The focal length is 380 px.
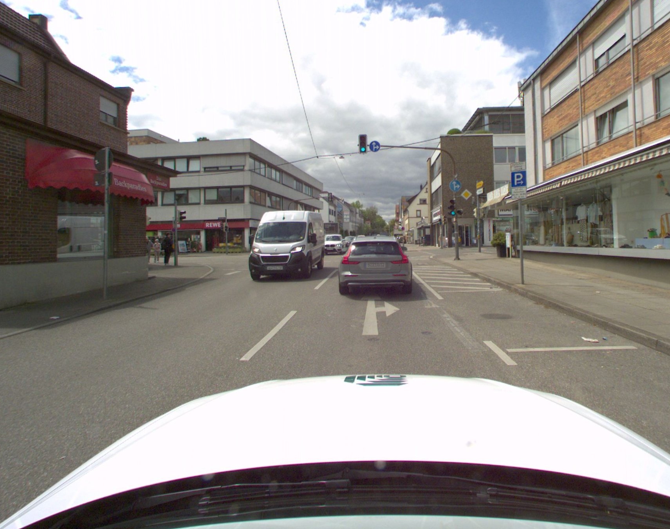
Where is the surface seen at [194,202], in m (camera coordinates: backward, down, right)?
(-44.20, -7.10, -15.70)

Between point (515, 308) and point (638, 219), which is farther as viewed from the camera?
point (638, 219)

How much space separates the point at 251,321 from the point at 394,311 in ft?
8.81

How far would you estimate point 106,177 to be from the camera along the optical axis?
9.73m

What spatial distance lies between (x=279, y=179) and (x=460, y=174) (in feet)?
86.8

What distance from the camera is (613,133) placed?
1307 centimetres

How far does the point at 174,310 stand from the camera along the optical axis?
8649 mm

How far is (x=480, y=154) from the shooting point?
114 feet

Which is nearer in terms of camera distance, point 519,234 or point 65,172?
point 65,172

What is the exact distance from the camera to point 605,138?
13628 millimetres

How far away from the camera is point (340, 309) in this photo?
796 centimetres

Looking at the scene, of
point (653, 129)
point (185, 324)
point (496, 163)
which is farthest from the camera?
point (496, 163)

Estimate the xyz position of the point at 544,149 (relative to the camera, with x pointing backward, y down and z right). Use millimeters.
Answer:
(-18531, -5958, 11074)

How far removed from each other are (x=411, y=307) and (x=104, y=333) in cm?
550

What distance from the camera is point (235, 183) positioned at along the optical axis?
42.2 metres

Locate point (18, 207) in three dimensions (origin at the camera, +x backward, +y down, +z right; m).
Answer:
(-9.23, -1.32, -7.09)

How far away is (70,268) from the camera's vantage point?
10.7m

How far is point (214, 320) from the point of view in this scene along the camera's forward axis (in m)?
7.37

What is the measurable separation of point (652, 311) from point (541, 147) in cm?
1558

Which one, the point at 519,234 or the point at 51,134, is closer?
the point at 51,134

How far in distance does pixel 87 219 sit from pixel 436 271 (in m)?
14.6

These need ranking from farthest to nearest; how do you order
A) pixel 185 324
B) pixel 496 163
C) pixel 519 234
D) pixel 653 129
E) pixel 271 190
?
pixel 271 190
pixel 496 163
pixel 519 234
pixel 653 129
pixel 185 324

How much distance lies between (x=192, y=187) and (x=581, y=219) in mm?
40030
